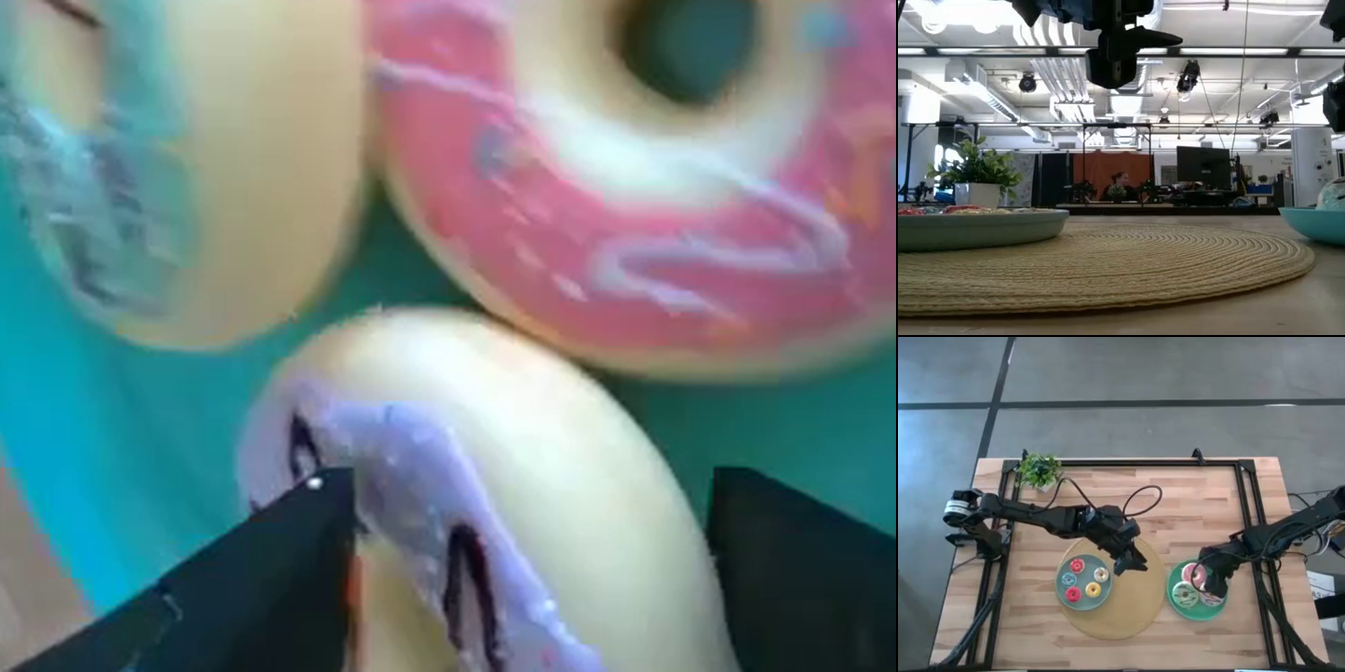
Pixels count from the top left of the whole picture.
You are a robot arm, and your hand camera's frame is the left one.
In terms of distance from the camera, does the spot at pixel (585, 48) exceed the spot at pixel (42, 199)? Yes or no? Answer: no
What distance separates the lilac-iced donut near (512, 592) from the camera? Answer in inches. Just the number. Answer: 3.7
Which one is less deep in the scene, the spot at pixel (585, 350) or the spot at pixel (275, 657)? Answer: spot at pixel (275, 657)
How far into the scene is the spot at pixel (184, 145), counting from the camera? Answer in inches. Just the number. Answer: 4.1
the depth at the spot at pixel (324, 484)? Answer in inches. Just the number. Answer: 3.9
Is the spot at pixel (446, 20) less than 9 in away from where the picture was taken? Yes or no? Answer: yes
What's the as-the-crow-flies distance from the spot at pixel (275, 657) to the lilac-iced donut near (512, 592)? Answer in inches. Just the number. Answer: 1.2
